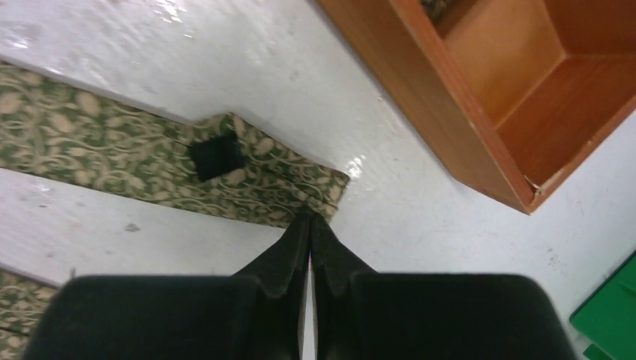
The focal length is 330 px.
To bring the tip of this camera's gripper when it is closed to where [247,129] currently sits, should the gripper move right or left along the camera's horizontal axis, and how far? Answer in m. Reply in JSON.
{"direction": "left", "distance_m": 0.025}

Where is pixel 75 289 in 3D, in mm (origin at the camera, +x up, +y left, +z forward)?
(-11, 24, 32)

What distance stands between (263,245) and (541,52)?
0.171 metres

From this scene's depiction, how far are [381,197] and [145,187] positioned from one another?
110 millimetres

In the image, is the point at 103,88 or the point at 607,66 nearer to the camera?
the point at 103,88

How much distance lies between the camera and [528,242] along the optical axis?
0.222 m

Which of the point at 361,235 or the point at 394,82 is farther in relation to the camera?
the point at 361,235

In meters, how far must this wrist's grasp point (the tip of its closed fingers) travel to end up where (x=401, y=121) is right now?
0.065

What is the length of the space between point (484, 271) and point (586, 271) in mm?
113

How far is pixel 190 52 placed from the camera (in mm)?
119

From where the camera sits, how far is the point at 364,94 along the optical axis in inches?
5.78

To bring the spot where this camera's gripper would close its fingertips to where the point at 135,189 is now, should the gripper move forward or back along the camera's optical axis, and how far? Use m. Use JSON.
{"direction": "back", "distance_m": 0.021}

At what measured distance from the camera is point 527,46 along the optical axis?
160mm

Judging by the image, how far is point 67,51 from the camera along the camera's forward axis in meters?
0.108

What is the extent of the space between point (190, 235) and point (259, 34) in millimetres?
89

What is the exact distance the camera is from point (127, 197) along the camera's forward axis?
130 millimetres

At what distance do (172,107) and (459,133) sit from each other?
4.36 inches

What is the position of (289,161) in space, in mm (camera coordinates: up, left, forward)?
(8, 11, 142)

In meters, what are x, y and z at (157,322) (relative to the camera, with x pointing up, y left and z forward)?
(-0.013, 0.015, 0.030)

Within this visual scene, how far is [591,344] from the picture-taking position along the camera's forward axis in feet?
0.923

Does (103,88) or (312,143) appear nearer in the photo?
(103,88)

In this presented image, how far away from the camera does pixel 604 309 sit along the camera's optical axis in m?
0.260

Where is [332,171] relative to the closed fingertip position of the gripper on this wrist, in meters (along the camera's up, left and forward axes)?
(0.022, -0.011, 0.004)

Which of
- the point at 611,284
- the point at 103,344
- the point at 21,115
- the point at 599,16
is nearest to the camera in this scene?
the point at 103,344

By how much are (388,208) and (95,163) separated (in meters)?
0.135

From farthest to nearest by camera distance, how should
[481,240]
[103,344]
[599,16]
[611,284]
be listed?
[611,284]
[481,240]
[599,16]
[103,344]

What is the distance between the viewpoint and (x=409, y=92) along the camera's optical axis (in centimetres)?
13.0
